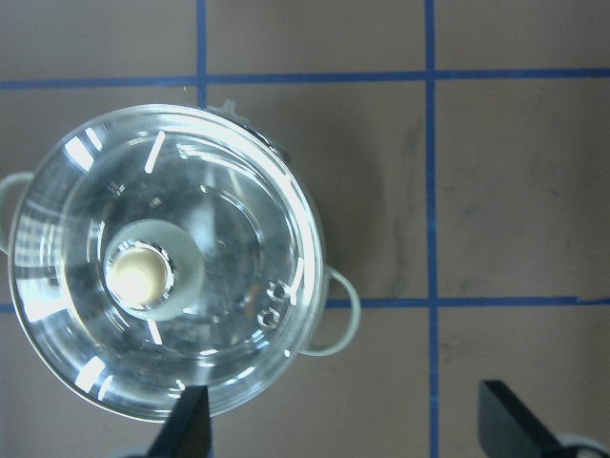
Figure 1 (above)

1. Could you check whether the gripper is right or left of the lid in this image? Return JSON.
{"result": "right"}
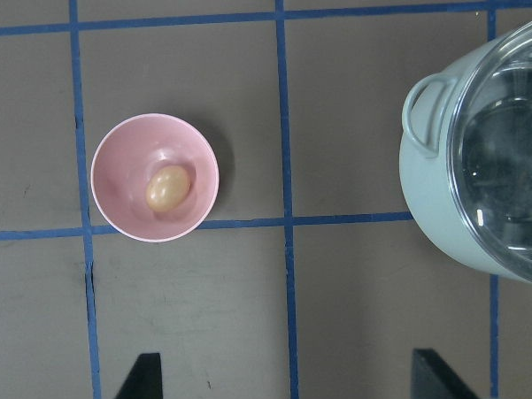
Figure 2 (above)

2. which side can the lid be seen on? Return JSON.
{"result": "right"}
